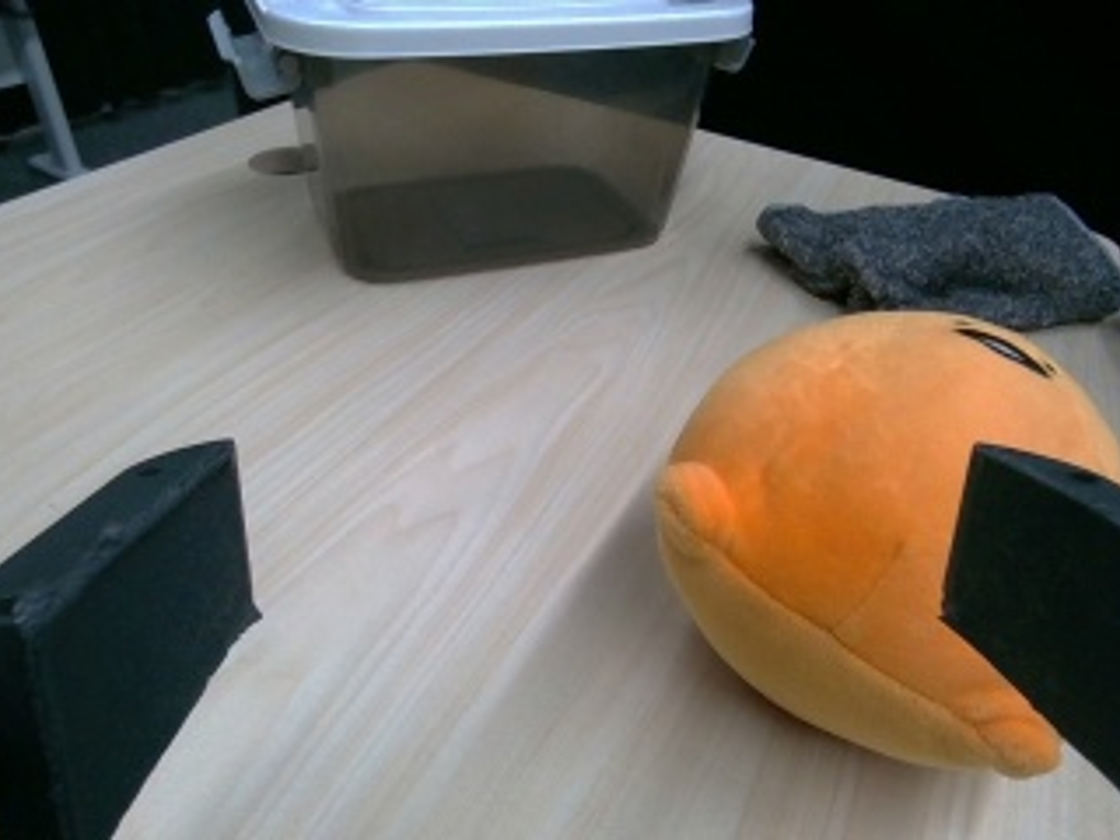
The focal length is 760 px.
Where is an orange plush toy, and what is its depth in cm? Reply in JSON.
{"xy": [887, 509], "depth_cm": 17.6}
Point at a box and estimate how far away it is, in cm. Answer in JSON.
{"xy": [502, 180], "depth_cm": 38.5}
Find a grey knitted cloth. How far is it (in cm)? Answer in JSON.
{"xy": [953, 257], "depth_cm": 40.1}
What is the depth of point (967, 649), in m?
0.17
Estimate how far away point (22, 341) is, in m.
0.35
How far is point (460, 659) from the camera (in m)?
0.24
